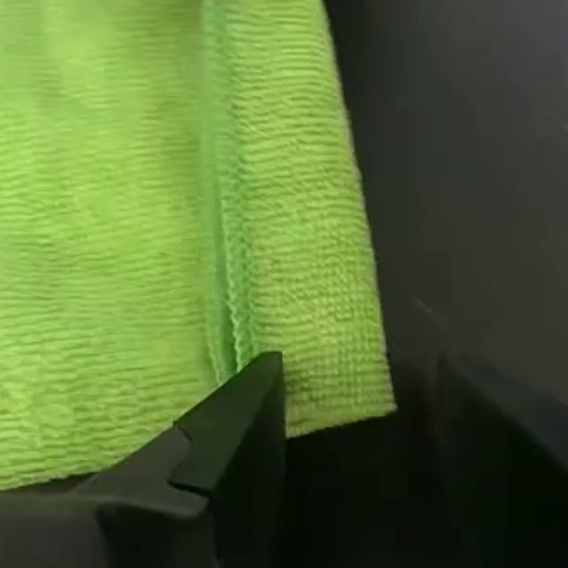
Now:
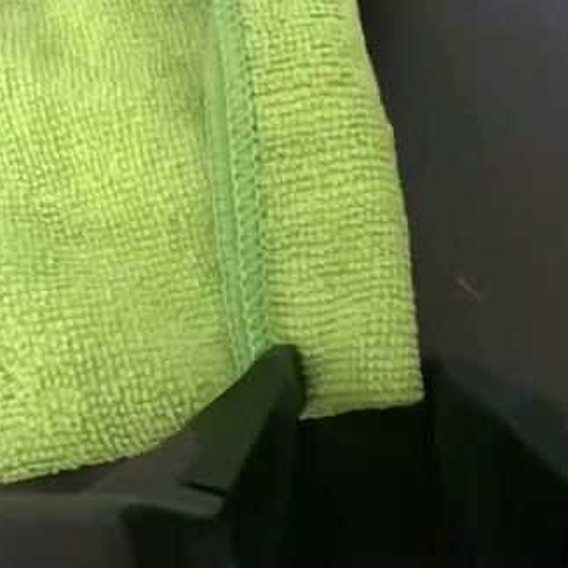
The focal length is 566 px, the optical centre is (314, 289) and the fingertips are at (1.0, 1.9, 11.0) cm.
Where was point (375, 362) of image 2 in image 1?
[355, 376]
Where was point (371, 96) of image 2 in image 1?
[343, 143]
